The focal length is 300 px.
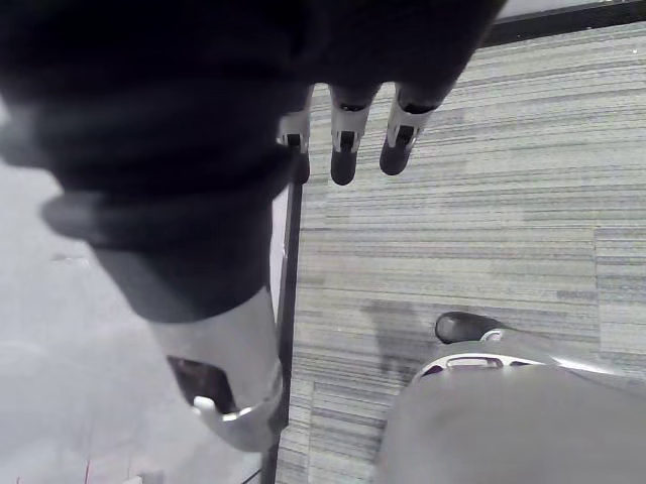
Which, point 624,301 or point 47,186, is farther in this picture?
point 624,301

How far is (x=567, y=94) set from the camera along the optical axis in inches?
22.31

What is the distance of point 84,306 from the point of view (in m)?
0.28

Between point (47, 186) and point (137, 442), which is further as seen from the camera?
point (137, 442)

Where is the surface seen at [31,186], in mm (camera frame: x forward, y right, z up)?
(247, -228, 54)

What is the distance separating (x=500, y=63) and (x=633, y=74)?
22.6 centimetres

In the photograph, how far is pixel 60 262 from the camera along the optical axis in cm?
26.5

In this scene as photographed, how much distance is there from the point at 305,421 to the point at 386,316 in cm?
27.7

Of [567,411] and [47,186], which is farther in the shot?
[47,186]

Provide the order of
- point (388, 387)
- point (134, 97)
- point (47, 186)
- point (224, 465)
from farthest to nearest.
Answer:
point (388, 387) > point (224, 465) > point (47, 186) > point (134, 97)

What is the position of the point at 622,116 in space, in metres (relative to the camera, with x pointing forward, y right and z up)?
(0.524, 0.542, 0.239)

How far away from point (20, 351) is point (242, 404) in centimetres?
26.8

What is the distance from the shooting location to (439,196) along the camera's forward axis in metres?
0.62

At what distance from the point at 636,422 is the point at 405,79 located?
0.570ft

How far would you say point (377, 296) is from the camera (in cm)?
62.9

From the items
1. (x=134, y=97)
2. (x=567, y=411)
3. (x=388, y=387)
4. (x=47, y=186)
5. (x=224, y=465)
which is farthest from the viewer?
(x=388, y=387)

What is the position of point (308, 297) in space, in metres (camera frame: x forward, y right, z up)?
(0.690, -0.012, -0.102)

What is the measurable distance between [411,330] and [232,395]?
565 mm

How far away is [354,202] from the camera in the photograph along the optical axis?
69.4 cm

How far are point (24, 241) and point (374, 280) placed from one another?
21.16 inches

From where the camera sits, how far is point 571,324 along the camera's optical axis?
495 mm

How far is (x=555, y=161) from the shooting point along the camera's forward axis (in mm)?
553

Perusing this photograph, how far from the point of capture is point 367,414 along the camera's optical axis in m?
0.59
